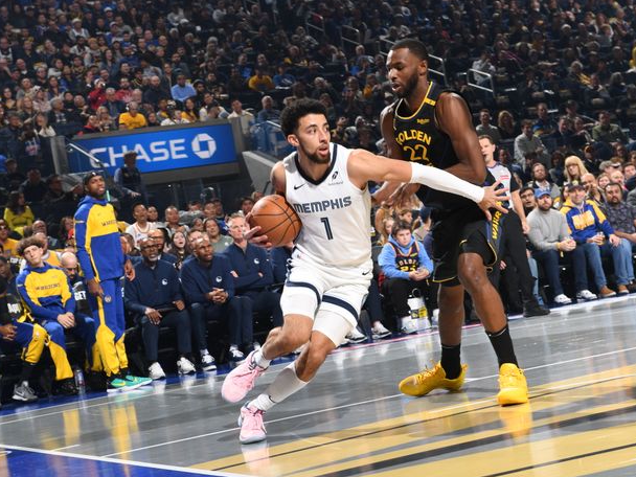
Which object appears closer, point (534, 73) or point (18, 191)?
point (18, 191)

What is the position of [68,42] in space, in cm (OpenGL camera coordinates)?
(-464, 365, -1970)

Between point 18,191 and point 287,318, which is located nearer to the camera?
point 287,318

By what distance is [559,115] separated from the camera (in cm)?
2048

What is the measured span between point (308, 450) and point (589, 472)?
1686 millimetres

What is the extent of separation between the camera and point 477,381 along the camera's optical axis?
6.79 metres

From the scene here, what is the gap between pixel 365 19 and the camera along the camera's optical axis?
23727 mm

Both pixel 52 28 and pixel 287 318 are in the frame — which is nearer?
pixel 287 318

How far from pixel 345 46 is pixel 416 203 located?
9.99m

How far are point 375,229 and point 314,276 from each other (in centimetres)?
777

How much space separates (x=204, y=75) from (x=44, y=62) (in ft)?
9.59

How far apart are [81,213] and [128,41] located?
11247mm

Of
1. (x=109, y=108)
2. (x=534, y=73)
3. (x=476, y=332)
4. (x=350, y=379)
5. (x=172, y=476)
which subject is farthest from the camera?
(x=534, y=73)

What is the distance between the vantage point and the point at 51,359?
10.1 m

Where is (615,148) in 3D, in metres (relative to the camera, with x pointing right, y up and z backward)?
(4.98, 1.51, -17.46)

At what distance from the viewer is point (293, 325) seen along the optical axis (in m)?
5.52

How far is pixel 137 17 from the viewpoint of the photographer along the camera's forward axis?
21.6 meters

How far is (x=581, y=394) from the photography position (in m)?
5.59

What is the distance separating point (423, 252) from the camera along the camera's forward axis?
11748 millimetres

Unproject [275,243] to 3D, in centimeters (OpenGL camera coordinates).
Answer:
(-23, -3, -572)

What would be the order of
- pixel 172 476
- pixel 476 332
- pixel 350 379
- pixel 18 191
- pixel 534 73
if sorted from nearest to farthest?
1. pixel 172 476
2. pixel 350 379
3. pixel 476 332
4. pixel 18 191
5. pixel 534 73

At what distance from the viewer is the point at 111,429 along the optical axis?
6.95 metres

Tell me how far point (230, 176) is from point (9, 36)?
18.9ft
